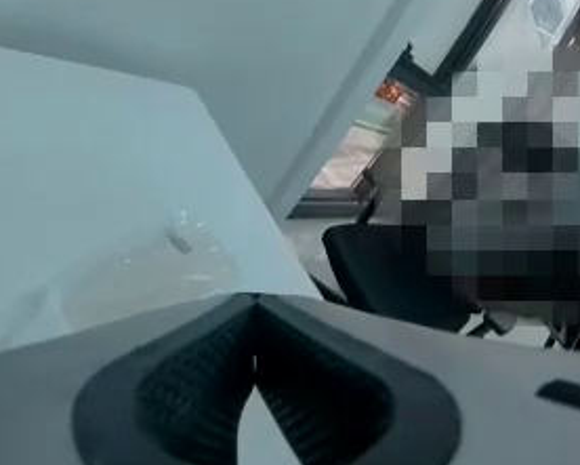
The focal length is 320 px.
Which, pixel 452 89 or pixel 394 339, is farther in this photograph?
pixel 452 89

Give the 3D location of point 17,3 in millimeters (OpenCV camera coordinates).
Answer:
(-453, -354, 319)

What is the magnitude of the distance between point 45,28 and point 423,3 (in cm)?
91.5

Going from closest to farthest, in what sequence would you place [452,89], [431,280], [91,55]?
[91,55] → [431,280] → [452,89]

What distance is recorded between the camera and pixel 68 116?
32.7 cm

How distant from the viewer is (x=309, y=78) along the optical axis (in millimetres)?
779

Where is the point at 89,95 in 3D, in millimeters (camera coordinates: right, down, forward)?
(-294, -188, 377)

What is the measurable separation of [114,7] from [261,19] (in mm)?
312

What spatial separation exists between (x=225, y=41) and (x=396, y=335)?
0.676m

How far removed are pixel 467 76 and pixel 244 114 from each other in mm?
1632

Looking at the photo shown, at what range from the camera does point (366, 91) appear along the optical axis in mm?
867

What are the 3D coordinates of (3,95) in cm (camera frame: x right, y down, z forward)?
(-35.8, -15.0, 27.7)

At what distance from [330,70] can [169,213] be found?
0.672 meters

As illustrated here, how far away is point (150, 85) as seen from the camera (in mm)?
495

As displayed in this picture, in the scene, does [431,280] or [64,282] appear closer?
[64,282]

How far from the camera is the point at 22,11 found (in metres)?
0.334

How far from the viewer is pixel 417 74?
1422 millimetres

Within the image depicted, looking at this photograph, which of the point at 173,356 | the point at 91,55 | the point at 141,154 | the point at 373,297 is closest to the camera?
the point at 173,356

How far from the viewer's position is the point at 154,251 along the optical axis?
11.03 inches

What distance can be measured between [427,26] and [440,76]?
381mm

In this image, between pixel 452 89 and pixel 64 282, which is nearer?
pixel 64 282

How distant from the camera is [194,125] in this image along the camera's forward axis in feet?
1.577

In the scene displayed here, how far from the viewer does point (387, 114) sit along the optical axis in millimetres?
1797
